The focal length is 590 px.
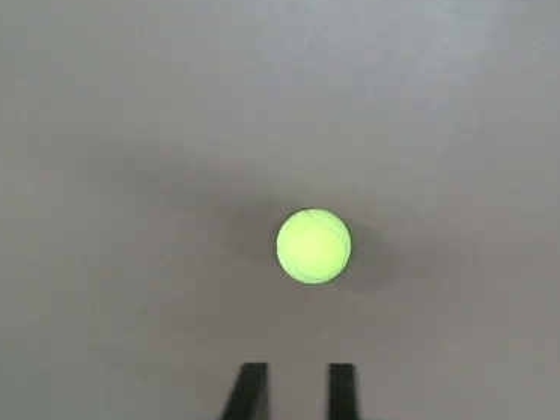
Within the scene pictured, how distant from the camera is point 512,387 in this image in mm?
565

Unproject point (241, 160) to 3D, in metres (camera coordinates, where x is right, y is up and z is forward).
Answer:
(-0.034, 0.046, 0.538)

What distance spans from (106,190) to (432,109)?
310mm

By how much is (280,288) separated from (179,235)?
0.107 metres

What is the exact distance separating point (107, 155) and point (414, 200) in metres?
0.286

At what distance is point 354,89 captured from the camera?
1.682 ft

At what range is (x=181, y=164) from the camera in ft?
1.790

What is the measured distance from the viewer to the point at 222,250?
0.561 m

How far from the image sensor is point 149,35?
520mm

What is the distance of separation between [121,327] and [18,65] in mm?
262

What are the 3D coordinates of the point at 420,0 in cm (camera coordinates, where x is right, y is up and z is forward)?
(12.2, 18.2, 48.8)

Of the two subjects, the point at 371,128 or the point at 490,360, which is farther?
the point at 490,360

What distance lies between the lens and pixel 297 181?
538 millimetres

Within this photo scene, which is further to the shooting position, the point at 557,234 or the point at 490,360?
the point at 490,360

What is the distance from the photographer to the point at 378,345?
0.568m

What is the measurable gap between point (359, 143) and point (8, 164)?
1.068ft

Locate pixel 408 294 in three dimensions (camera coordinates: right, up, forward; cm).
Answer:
(12.3, -8.0, 55.3)

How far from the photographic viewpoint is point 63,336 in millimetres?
598

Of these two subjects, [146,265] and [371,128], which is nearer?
[371,128]

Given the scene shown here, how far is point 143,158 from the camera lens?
0.548 meters
